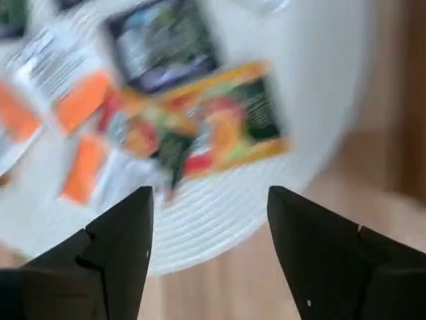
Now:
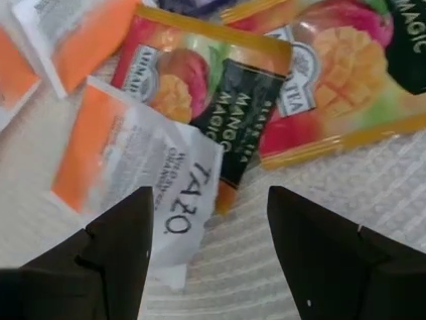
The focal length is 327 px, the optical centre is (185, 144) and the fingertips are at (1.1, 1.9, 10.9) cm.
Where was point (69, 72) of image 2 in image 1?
[65, 122]
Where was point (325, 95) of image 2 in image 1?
[215, 144]
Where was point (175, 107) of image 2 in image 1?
[139, 148]
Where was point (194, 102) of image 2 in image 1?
[150, 147]
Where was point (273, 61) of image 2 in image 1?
[190, 126]
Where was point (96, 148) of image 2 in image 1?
[92, 173]
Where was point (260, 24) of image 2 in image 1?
[181, 105]
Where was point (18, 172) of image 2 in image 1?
[33, 186]
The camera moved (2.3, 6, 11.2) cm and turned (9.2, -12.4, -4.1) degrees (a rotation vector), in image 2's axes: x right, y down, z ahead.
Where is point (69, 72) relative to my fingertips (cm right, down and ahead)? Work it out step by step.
Same point in image 1: (65, 122)
Lens distortion: small
With the camera's turn undone = (65, 122) rotated by (-9.2, 12.4, 4.1) degrees = (140, 169)
Shift in y = 169 - 72 = 97 px
Pixels from centre = 169 - 144 = 25 px
Depth = (focal length · move down - pixels from centre · move ahead) / shift = (327 · 6 - 25 · 11.2) / 97 = (1962 - 280) / 97 = 1682 / 97 = 17.3 cm
Right of the camera = (x - centre x) · depth / focal length = (69 - 185) · 17.3 / 327 = -6.1 cm
Down from the camera = (y - centre y) · depth / focal length = (72 - 144) · 17.3 / 327 = -3.8 cm
Offset = (right, down, depth) - fingertips = (-6.1, -3.8, 17.3) - (1.1, 1.9, 10.9) = (-7.2, -5.7, 6.4) cm
Between the fingers? no
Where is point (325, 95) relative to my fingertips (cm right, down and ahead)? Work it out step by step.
Same point in image 1: (215, 144)
Lens distortion: small
With the camera's turn undone = (215, 144) rotated by (-9.2, 12.4, 4.1) degrees = (288, 203)
Shift in y = 203 - 95 = 108 px
Pixels from centre = 203 - 144 = 59 px
Depth = (focal length · move down - pixels from centre · move ahead) / shift = (327 · 6 - 59 · 11.2) / 108 = (1962 - 660.8) / 108 = 1301.2 / 108 = 12.0 cm
Right of the camera = (x - centre x) · depth / focal length = (325 - 185) · 12.0 / 327 = 5.1 cm
Down from the camera = (y - centre y) · depth / focal length = (95 - 144) · 12.0 / 327 = -1.8 cm
Offset = (right, down, depth) - fingertips = (5.1, -1.8, 12.0) - (1.1, 1.9, 10.9) = (4.0, -3.7, 1.1) cm
Between the fingers? no
